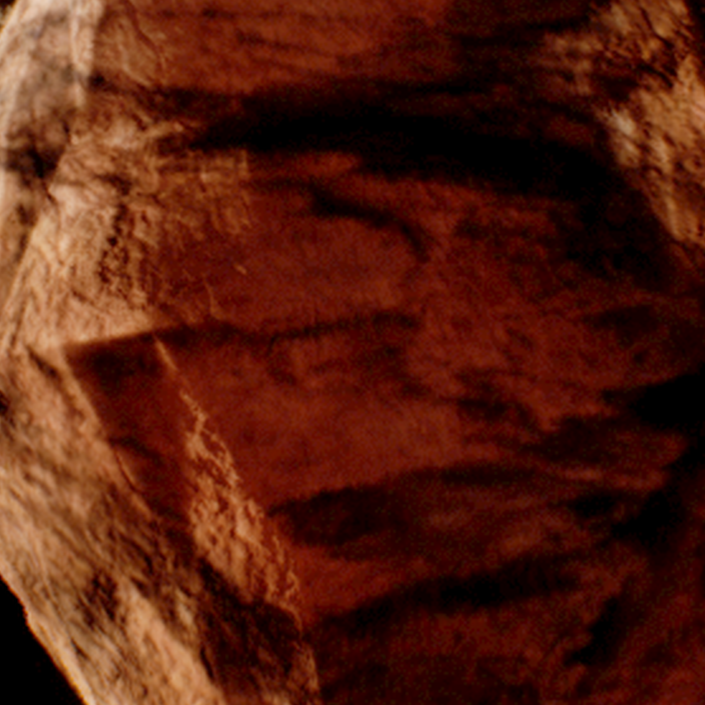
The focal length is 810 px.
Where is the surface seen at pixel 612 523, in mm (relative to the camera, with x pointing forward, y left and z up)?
(4290, -1246, -776)

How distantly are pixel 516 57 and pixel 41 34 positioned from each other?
271 centimetres

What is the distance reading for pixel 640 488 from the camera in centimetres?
433

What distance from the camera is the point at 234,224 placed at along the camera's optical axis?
3.60 meters

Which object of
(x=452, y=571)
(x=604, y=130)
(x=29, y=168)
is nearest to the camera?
(x=29, y=168)

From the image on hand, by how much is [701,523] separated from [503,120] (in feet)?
7.64

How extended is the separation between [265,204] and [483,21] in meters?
1.98

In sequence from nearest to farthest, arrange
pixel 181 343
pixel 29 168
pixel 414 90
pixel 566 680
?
pixel 181 343 → pixel 29 168 → pixel 566 680 → pixel 414 90

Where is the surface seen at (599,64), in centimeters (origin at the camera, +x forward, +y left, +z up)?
(475, -149, 175)

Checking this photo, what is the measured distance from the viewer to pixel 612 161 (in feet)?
15.5

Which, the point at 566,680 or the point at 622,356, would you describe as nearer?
the point at 566,680

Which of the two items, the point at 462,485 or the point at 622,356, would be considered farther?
the point at 622,356

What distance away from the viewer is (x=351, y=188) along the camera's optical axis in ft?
13.3

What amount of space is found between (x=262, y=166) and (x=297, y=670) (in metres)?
2.17

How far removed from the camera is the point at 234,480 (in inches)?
131

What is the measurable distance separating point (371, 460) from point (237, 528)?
649 mm

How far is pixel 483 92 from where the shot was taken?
459cm

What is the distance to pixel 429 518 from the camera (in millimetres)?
3808

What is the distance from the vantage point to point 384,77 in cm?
434

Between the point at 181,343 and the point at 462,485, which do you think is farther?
the point at 462,485

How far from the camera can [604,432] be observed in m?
4.31

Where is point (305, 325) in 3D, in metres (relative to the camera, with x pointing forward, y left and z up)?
(3.59, 0.21, 0.14)

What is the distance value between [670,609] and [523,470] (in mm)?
982
